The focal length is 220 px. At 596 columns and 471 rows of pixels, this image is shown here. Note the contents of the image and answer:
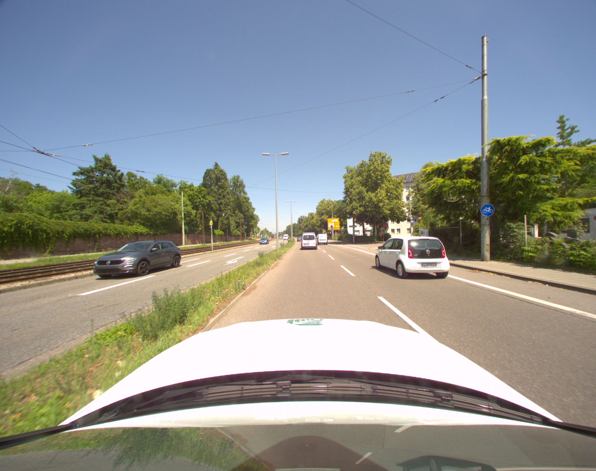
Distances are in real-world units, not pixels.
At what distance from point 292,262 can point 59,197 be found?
79.5 meters

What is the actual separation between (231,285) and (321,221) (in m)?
64.7

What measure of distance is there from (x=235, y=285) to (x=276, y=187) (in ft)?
48.1

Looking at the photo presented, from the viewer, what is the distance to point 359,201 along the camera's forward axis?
36.9m

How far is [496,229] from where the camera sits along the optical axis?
1095 centimetres

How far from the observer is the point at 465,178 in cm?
1310

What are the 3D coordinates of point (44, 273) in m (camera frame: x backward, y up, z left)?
(-11.29, -1.95, 13.07)

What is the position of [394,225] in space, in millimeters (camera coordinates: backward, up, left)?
(-58667, 2198, -24328)

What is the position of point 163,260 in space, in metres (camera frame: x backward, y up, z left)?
(-11.03, -1.27, 6.87)

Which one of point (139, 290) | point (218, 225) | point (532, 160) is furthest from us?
point (218, 225)

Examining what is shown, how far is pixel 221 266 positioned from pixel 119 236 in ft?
82.2

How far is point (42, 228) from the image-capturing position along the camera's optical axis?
1943 cm

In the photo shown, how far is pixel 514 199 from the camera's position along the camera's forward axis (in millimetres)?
11444

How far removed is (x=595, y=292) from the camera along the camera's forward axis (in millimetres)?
5760

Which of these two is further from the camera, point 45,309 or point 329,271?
point 329,271

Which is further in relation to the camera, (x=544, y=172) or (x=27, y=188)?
(x=27, y=188)

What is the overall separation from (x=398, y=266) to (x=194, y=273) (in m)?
8.42

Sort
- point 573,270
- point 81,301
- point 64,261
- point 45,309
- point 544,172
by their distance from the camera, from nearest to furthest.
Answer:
point 45,309, point 81,301, point 573,270, point 544,172, point 64,261

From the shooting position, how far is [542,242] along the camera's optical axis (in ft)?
29.4

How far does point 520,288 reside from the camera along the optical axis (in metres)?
6.18

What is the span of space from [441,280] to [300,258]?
9.07 m

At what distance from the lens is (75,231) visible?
2228 cm
